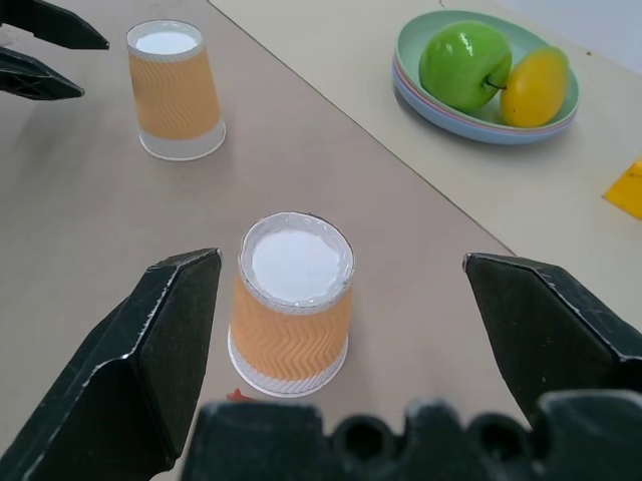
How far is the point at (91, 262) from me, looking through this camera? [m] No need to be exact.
0.26 metres
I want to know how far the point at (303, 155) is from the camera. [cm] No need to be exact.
35 centimetres
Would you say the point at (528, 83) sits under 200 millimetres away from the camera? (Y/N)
N
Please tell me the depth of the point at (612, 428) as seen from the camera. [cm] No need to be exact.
5 centimetres
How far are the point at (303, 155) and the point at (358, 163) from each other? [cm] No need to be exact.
5 centimetres
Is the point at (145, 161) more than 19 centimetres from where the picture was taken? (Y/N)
Y
